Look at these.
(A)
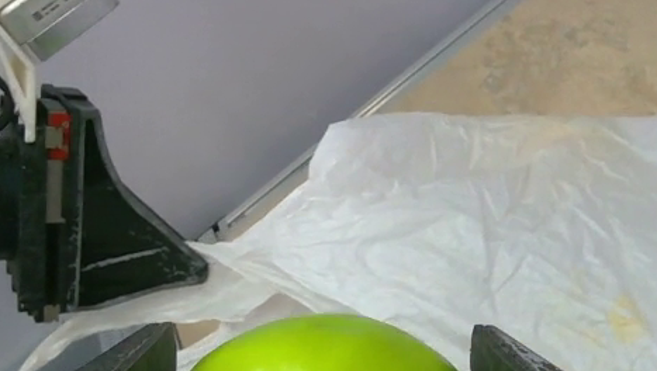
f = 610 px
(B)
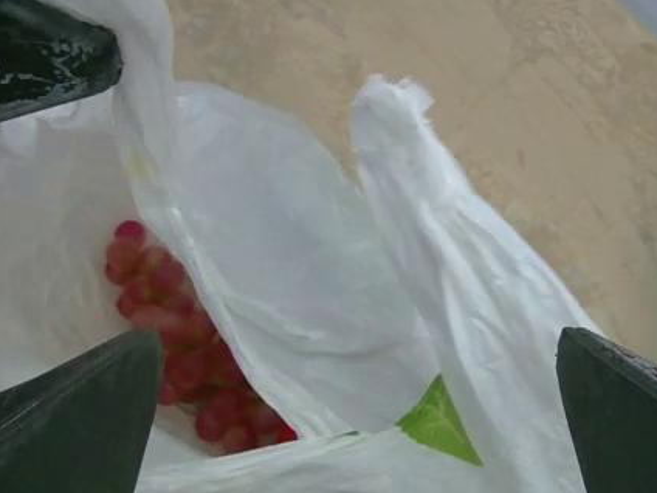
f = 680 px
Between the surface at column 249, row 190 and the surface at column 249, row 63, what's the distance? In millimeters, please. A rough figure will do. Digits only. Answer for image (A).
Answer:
154
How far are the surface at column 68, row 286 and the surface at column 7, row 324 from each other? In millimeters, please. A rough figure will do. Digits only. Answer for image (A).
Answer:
485
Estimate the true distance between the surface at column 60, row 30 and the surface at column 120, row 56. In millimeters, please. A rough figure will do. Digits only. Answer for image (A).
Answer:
314
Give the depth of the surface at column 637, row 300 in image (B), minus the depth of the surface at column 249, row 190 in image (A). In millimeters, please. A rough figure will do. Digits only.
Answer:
-247
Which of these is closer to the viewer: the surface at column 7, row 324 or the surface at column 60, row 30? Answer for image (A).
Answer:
surface at column 60, row 30
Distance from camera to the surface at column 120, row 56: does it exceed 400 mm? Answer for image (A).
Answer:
Yes
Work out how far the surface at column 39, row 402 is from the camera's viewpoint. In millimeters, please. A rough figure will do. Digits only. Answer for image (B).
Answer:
99
